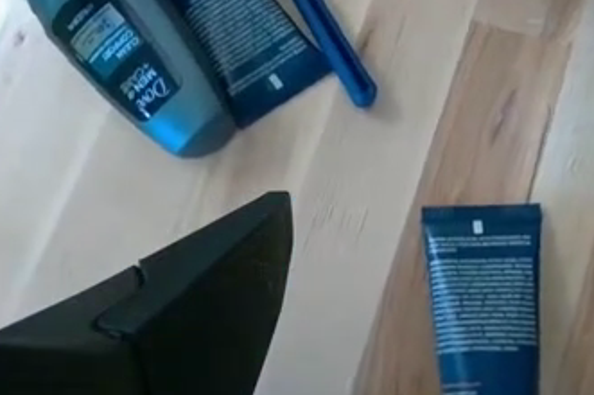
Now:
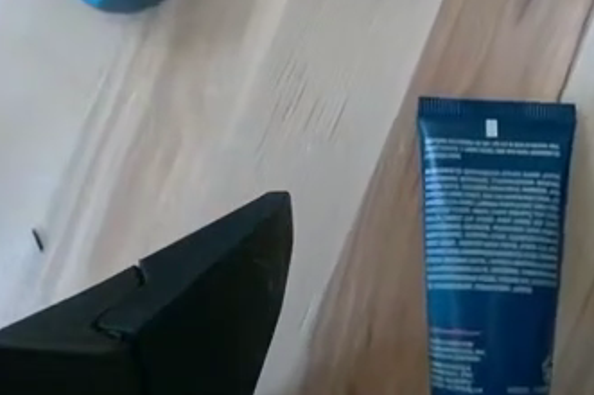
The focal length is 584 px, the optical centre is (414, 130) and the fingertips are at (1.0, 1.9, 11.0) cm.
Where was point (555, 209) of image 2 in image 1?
[530, 285]
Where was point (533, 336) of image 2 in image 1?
[522, 384]
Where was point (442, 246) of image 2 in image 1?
[447, 320]
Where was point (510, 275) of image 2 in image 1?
[500, 338]
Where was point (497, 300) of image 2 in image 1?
[491, 357]
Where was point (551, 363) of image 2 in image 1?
out of view
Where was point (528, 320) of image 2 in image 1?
[517, 372]
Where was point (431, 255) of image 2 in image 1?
[439, 328]
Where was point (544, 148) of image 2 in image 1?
[519, 239]
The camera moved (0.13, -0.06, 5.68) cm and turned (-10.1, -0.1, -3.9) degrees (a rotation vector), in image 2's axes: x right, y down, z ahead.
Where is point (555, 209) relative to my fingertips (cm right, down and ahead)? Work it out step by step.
In image 1: (530, 285)
Lens distortion: small
With the camera's turn undone = (530, 285) rotated by (10.1, 0.1, 3.9) degrees = (520, 186)
Disparity in x = 520 - 555 = -35 px
Pixels from centre = 520 - 414 = 106 px
Depth = (focal length * move right - pixels from centre * move ahead) / disparity = (584 * 0.13 - 106 * 5.68) / (-35) = (75.92 - 602.08) / (-35) = -526.16 / (-35) = 15.0 cm
Right of the camera = (x - centre x) * depth / focal length = (555 - 414) * 15.0 / 584 = 3.6 cm
Down from the camera = (y - centre y) * depth / focal length = (209 - 130) * 15.0 / 584 = 2.0 cm
From the fingertips = (right, down, depth) - fingertips = (3.6, 2.0, 15.0) - (1.0, 1.9, 11.0) = (2.6, 0.1, 4.0) cm
Is that point where the fingertips would close? no
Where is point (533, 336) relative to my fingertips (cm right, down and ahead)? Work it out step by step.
In image 1: (522, 384)
Lens distortion: small
With the camera's turn undone = (522, 384) rotated by (10.1, 0.1, 3.9) degrees = (504, 276)
Disparity in y = 276 - 336 = -60 px
Pixels from centre = 276 - 130 = 146 px
Depth = (focal length * move down - pixels from centre * move ahead) / disparity = (584 * (-0.06) - 146 * 5.68) / (-60) = (-35.04 - 829.28) / (-60) = -864.32 / (-60) = 14.4 cm
Right of the camera = (x - centre x) * depth / focal length = (533 - 414) * 14.4 / 584 = 2.9 cm
Down from the camera = (y - centre y) * depth / focal length = (336 - 130) * 14.4 / 584 = 5.1 cm
From the fingertips = (right, down, depth) - fingertips = (2.9, 5.1, 14.4) - (1.0, 1.9, 11.0) = (1.9, 3.2, 3.4) cm
Is that point where the fingertips would close? no
